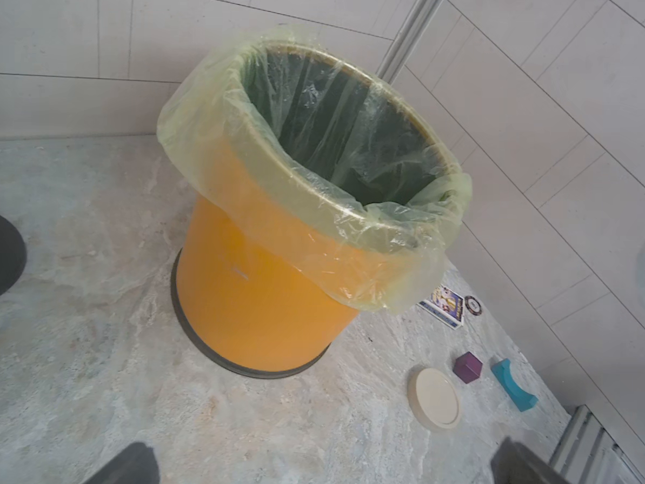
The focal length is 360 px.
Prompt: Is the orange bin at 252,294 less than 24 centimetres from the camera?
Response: no

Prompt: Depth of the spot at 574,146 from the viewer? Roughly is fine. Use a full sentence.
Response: The spot at 574,146 is at a depth of 60 centimetres.

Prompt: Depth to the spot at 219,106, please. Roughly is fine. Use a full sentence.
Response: In this image, the depth of the spot at 219,106 is roughly 26 centimetres.

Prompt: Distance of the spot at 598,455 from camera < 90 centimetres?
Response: yes

